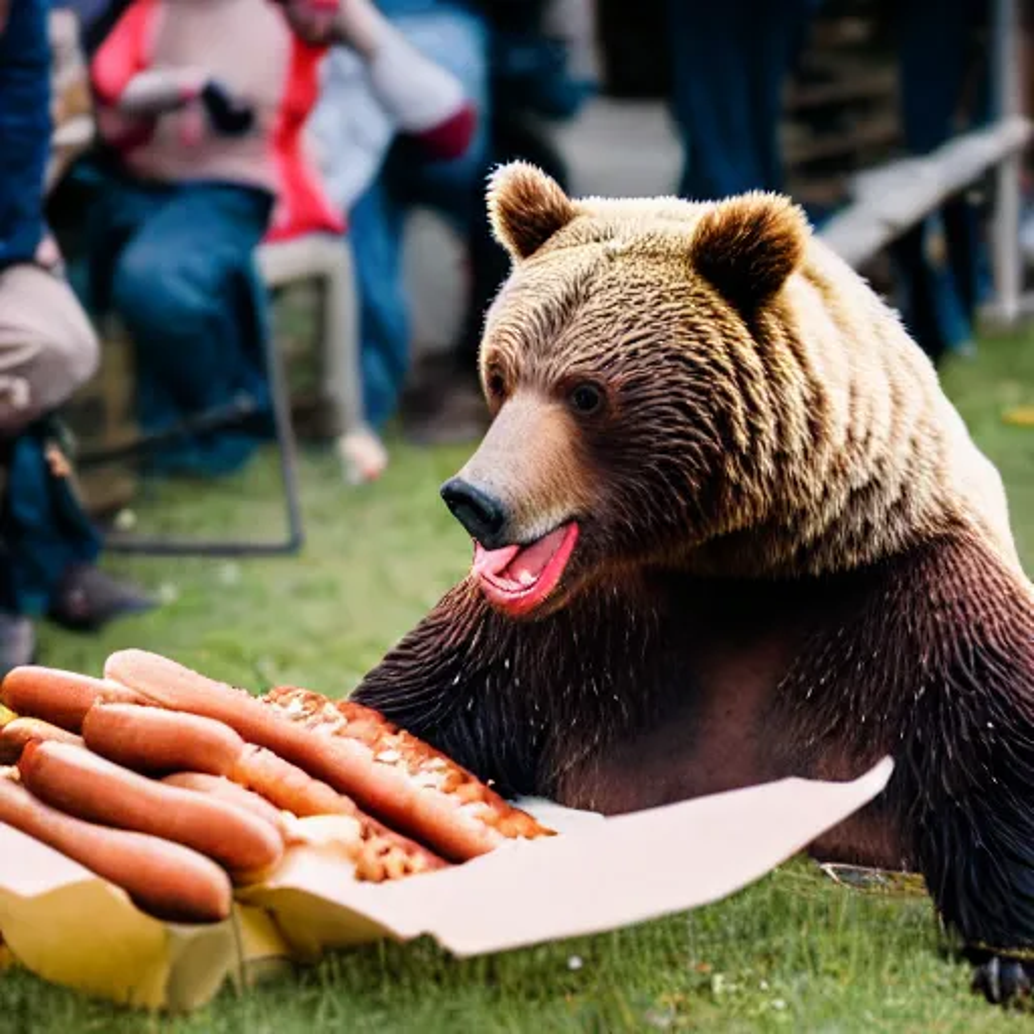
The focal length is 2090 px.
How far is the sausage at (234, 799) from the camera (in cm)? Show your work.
Edge pixels: (162, 777), (285, 833)
Real size ~ 17.5 cm
Size in pixels = sqrt((285 - 162)**2 + (833 - 777)**2) = 135 px
Depth = focal length * real size / size in pixels = 2090 * 17.5 / 135 = 270.9 cm
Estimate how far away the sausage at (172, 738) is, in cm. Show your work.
Edge pixels: (82, 723), (241, 754)
Real size ~ 21.2 cm
Size in pixels = sqrt((241 - 82)**2 + (754 - 723)**2) = 162 px
Depth = focal length * real size / size in pixels = 2090 * 21.2 / 162 = 273.5 cm
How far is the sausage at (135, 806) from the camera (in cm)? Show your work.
Edge pixels: (19, 759), (279, 856)
Real size ~ 35.1 cm
Size in pixels = sqrt((279 - 19)**2 + (856 - 759)**2) = 278 px
Depth = focal length * real size / size in pixels = 2090 * 35.1 / 278 = 263.9 cm
